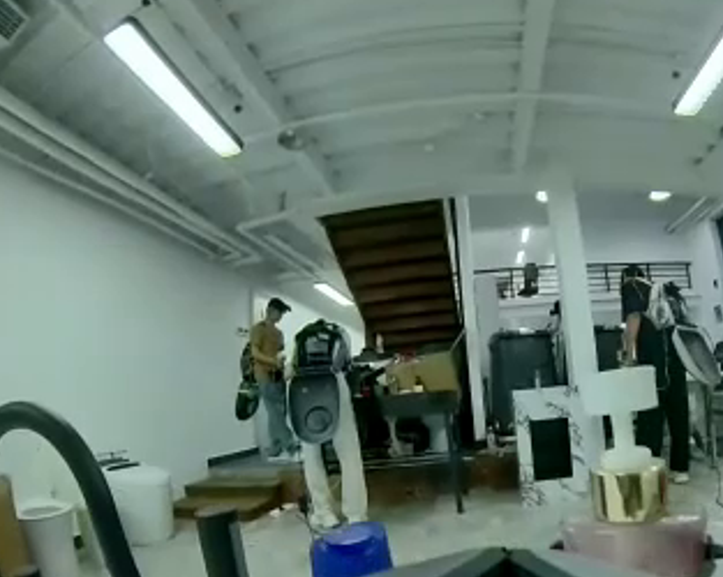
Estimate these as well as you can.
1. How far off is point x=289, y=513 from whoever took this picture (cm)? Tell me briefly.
Depth: 231 cm.
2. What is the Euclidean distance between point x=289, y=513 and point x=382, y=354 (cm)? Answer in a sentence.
I'd say 184 cm.
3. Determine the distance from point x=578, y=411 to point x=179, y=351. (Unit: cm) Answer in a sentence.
I get 333 cm.
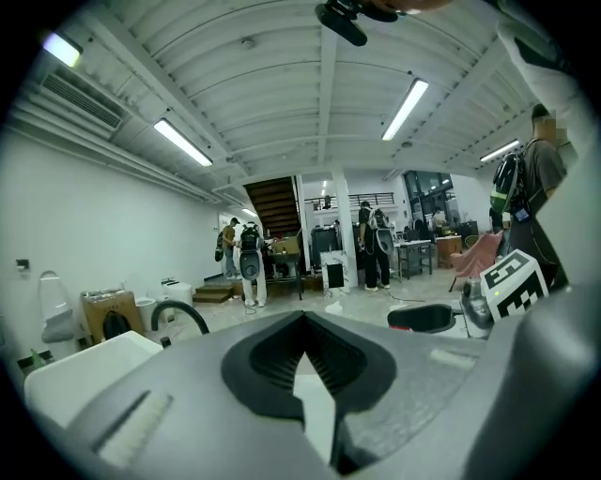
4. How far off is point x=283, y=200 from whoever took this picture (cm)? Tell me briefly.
Depth: 380 cm.
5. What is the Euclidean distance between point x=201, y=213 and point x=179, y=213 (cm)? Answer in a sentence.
I'd say 71 cm.
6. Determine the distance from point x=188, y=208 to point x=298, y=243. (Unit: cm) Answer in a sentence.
I get 266 cm.
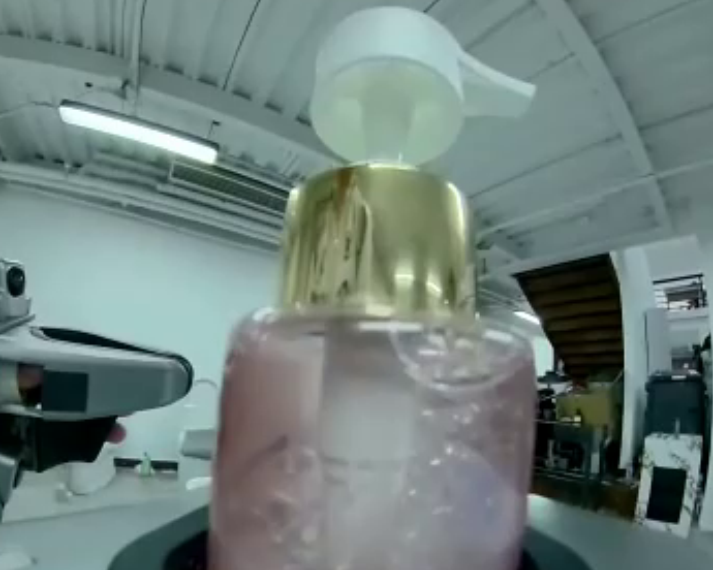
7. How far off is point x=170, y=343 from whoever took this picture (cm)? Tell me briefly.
Depth: 266 cm.
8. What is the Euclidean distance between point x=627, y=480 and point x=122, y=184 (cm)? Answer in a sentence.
I'd say 510 cm.
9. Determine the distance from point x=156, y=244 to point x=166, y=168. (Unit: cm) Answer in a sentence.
I get 73 cm.
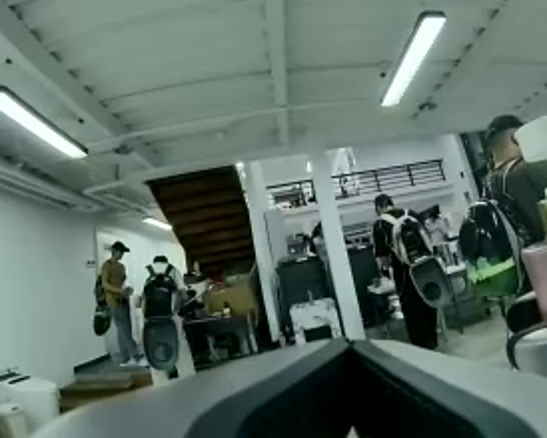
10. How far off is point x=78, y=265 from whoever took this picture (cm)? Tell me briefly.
Depth: 402 cm.
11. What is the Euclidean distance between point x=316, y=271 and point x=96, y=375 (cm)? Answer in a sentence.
I'd say 298 cm.
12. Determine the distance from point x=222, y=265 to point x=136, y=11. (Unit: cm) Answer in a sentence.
I get 391 cm.
